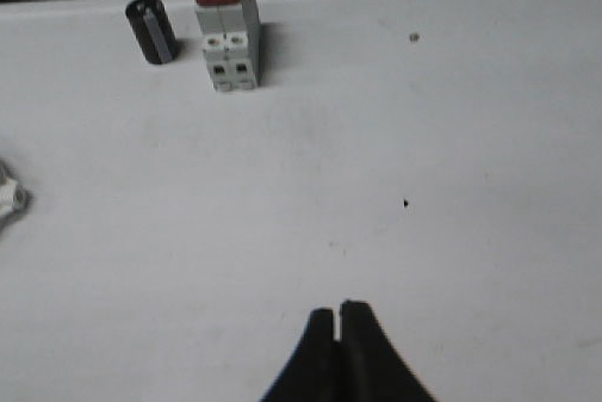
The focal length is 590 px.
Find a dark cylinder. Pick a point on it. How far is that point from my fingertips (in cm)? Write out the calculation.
Where the fingertips would meet: at (350, 352), depth ≈ 11.7 cm
Dark cylinder: at (144, 13), depth ≈ 46.6 cm
Forward = object depth - fingertip depth = 46.6 - 11.7 = 34.9 cm
Right of the fingertips ≈ -15.4 cm
Down from the fingertips ≈ -17.2 cm
Total distance = sqrt(forward^2 + right^2 + down^2) = sqrt(34.9^2 + (-15.4)^2 + (-17.2)^2) = 41.8 cm
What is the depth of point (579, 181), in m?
0.40
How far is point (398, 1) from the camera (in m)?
0.53
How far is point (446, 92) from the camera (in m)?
0.46
